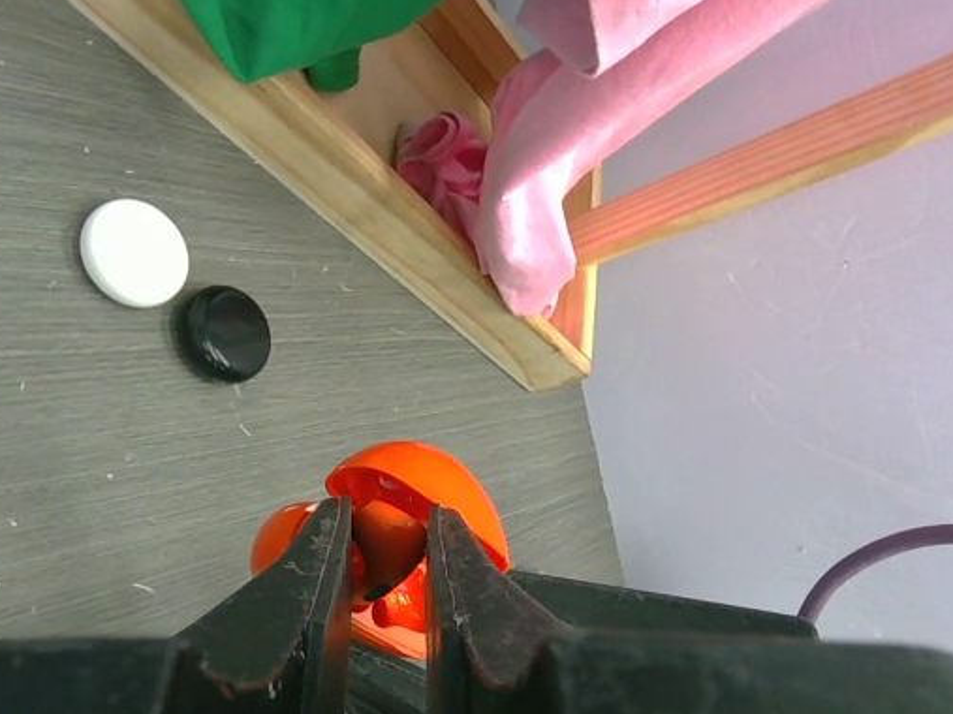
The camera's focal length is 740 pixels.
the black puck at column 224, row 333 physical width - 1.8 inches
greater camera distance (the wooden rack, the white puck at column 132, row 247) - the wooden rack
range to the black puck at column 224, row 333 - 13.9 inches
